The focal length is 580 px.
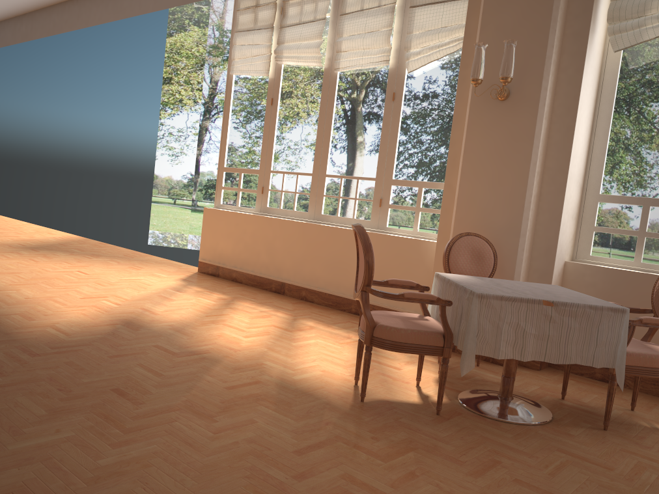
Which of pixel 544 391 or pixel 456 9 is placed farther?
pixel 456 9

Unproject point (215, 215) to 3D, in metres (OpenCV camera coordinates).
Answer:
(-1.36, -0.38, 6.90)

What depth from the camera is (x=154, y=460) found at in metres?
2.13

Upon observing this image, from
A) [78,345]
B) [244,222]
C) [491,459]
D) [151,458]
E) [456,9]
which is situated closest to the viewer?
[151,458]

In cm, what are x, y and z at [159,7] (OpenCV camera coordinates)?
(-240, -339, 820)

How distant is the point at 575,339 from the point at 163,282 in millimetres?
4356

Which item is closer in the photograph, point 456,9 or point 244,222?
point 456,9

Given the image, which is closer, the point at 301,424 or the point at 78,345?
the point at 301,424

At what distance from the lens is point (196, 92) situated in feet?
41.7

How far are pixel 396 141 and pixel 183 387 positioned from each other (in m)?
3.29

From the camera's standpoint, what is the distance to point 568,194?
409 centimetres

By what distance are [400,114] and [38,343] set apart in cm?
358

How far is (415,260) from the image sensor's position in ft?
16.6

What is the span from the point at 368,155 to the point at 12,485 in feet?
14.3

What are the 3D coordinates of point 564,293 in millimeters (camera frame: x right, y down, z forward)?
(1293, 255, 3181)

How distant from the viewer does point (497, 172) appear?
13.8ft

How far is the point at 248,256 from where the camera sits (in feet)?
21.3

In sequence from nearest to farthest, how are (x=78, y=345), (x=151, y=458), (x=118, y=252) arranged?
1. (x=151, y=458)
2. (x=78, y=345)
3. (x=118, y=252)

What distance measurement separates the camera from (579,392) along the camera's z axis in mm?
3701

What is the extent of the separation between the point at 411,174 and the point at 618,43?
6.39ft

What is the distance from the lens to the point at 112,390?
110 inches

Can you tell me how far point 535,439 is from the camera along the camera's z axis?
9.15 feet

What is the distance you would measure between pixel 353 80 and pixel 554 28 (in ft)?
7.25
